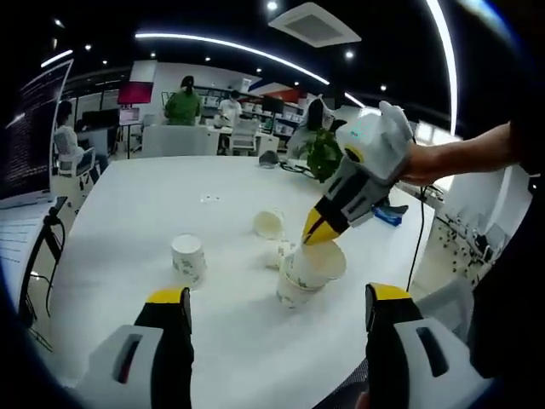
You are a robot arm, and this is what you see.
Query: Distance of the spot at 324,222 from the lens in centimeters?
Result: 23.9cm.
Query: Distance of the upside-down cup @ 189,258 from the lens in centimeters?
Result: 24.7cm.
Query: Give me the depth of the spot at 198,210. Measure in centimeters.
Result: 50.2cm.
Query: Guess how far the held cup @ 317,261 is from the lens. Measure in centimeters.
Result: 22.9cm.
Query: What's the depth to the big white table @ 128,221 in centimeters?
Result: 36.1cm.
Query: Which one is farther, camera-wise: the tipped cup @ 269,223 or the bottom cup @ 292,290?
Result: The tipped cup.
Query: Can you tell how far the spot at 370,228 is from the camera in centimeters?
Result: 64.2cm.
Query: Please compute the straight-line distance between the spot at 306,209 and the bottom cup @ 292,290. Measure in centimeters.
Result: 45.3cm.
